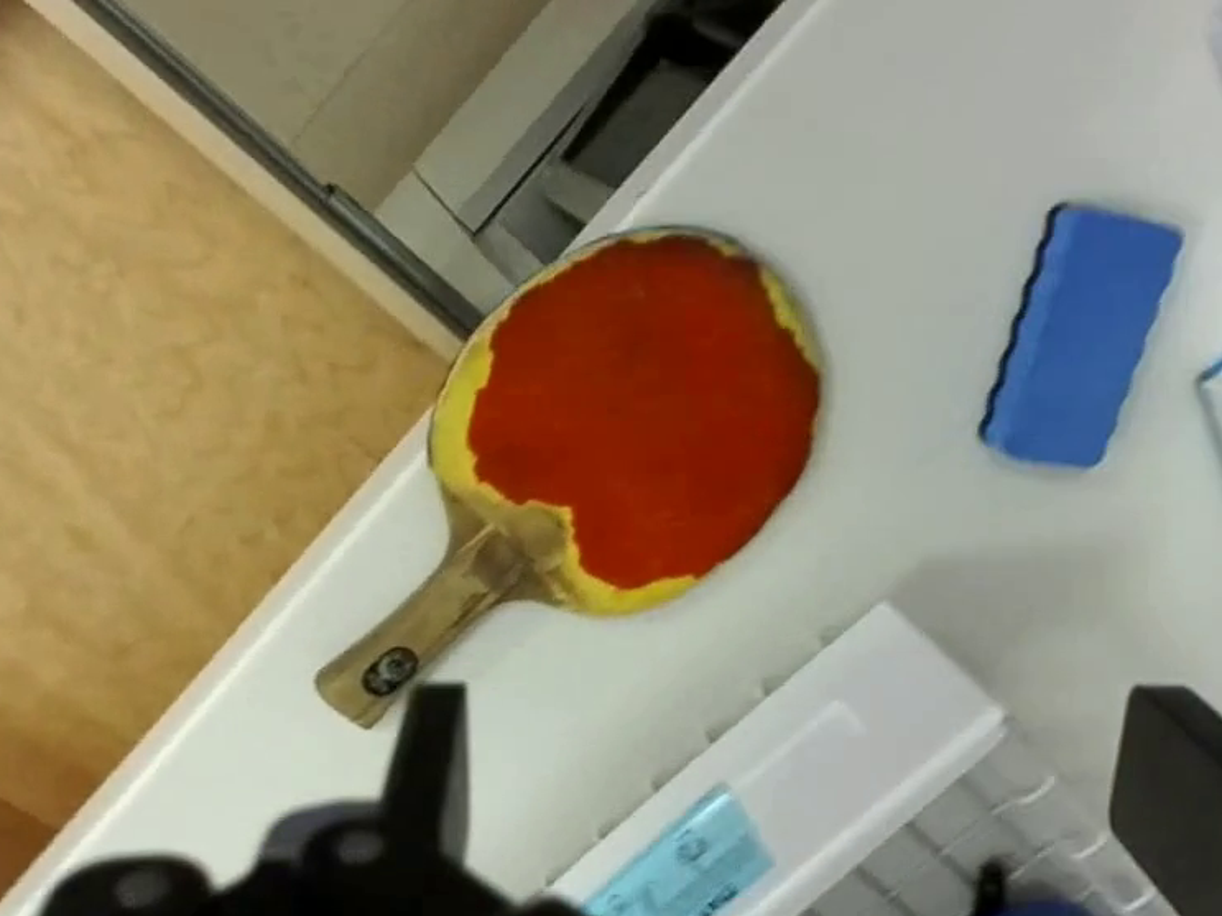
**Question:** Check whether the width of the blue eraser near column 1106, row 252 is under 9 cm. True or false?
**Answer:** True

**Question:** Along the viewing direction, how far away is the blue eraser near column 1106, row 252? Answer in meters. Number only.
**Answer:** 0.517

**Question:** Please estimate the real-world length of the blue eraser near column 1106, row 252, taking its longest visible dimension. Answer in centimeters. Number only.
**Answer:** 11.0

